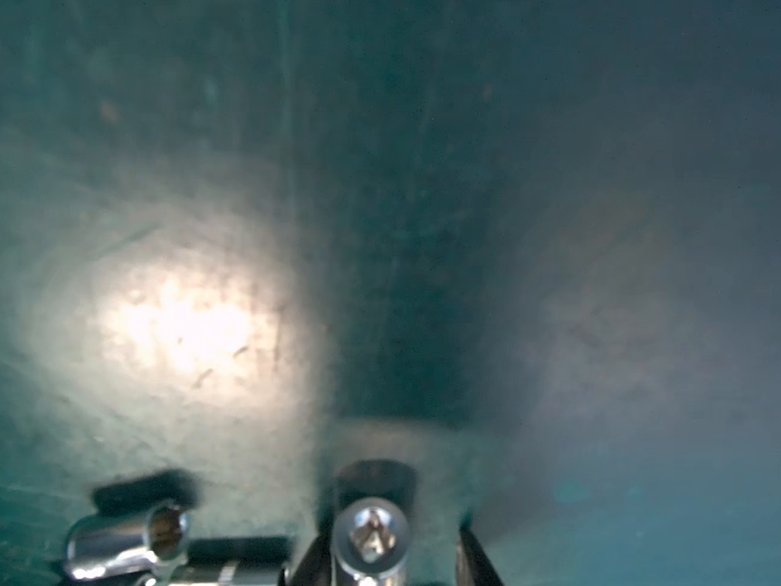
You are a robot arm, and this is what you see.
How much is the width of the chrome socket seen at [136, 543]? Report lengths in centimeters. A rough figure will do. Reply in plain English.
The span of the chrome socket seen at [136, 543] from edge to edge is 1 cm.

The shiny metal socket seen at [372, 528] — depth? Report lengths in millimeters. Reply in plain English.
The depth of the shiny metal socket seen at [372, 528] is 81 mm.

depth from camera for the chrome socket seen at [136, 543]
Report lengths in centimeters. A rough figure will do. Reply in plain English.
From the lens, the chrome socket seen at [136, 543] is about 8 cm away.

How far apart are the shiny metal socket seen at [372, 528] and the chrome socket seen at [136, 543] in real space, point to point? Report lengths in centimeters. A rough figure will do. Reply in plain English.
The segment joining the shiny metal socket seen at [372, 528] and the chrome socket seen at [136, 543] has a length of 4 cm.

